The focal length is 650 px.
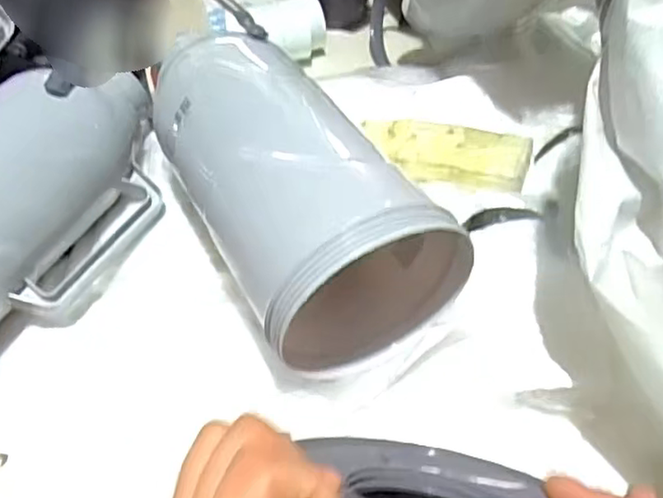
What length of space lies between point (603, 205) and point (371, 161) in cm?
16.1

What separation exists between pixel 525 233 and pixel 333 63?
44.8cm

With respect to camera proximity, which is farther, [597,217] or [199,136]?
[199,136]

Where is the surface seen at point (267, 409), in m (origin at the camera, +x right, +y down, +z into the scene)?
(-0.051, 0.126, 0.511)

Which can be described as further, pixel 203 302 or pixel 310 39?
pixel 310 39

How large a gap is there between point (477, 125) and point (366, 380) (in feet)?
1.000

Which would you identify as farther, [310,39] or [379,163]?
[310,39]

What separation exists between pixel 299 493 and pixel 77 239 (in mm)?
459

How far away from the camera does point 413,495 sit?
29.4 cm

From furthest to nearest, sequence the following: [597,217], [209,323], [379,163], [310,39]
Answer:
[310,39] > [209,323] > [379,163] > [597,217]

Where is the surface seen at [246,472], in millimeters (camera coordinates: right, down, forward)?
(-28, 72, 210)

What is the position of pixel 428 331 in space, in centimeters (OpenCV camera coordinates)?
(7.5, 6.3, 51.0)

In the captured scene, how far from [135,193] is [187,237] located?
2.74 inches

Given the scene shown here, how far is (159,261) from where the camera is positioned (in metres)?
0.595

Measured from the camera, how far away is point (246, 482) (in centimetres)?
20.8

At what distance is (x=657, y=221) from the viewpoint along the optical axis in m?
0.431

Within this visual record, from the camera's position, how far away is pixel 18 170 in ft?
1.809

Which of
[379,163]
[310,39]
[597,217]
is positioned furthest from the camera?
[310,39]

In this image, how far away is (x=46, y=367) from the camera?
1.788 feet

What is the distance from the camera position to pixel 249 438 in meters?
0.222

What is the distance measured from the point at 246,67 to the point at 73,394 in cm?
31.0

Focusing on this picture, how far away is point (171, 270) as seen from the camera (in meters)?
0.589

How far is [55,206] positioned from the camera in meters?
0.567
